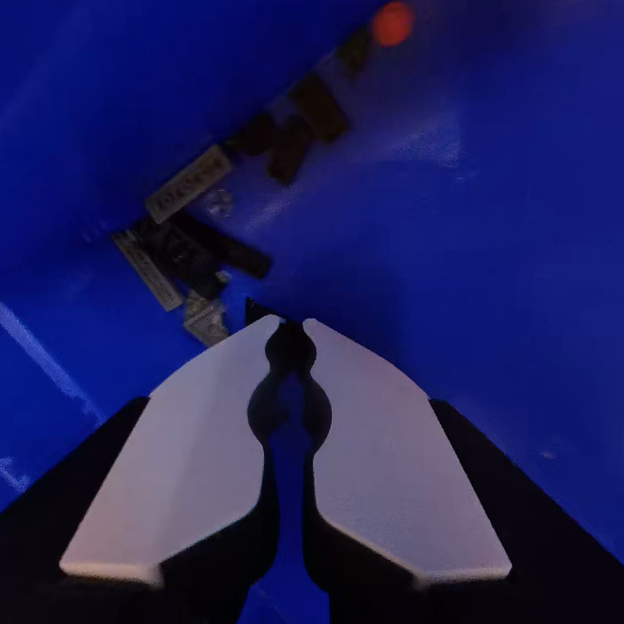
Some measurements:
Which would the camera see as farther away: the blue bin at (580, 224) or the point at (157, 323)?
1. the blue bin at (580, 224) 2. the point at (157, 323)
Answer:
2.
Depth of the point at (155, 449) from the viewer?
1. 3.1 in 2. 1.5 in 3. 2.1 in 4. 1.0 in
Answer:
1.
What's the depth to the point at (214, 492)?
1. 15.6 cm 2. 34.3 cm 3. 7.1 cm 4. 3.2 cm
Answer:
3.
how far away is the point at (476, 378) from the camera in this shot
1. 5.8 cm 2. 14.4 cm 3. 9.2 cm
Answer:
2.
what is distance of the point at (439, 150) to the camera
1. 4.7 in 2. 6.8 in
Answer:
1.
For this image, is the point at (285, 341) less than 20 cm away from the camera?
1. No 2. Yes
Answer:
2.
